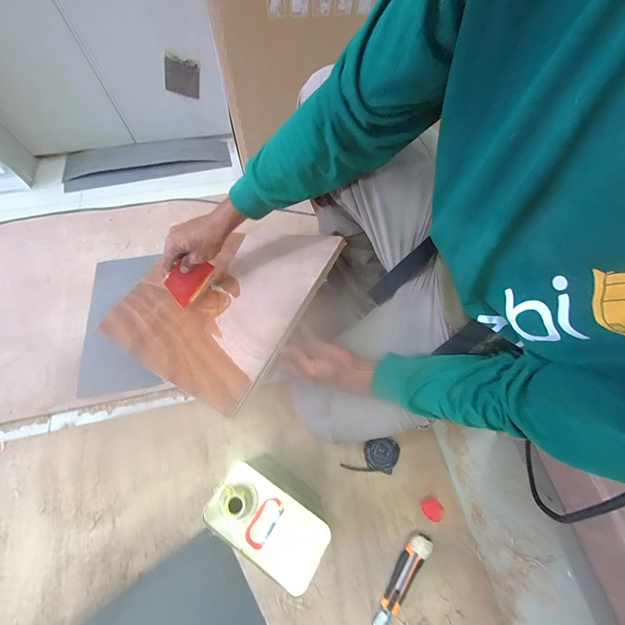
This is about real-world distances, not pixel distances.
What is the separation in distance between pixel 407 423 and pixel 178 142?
1.123 metres

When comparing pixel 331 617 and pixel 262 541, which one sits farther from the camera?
pixel 331 617

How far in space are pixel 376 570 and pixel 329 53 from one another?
3.737ft

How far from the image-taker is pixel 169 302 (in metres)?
0.630

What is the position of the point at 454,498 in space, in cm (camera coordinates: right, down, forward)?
(30.9, 40.5, 61.3)

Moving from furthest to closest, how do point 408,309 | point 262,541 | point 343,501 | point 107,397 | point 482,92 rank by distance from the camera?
point 107,397 → point 343,501 → point 408,309 → point 262,541 → point 482,92

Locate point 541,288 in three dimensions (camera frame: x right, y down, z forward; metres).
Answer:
(0.218, -0.023, 0.267)

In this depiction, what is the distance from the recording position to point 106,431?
2.105ft

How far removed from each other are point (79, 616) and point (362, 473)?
58.5 centimetres

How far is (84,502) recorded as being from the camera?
23.16 inches

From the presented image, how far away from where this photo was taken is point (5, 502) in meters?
0.582

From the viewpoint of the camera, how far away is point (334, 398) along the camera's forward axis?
1.687ft

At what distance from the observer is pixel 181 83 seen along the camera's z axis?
860mm

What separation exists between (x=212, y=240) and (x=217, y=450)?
0.465 m

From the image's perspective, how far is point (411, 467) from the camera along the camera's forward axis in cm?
62.8

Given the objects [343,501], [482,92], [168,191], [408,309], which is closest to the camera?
[482,92]

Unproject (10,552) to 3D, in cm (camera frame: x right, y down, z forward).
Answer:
(-59.4, 47.2, 55.2)

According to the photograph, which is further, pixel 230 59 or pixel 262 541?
pixel 230 59

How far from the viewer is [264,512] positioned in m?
0.396

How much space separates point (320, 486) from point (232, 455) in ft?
0.682

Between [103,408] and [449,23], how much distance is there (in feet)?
2.913

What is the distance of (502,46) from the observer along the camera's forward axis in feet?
0.690
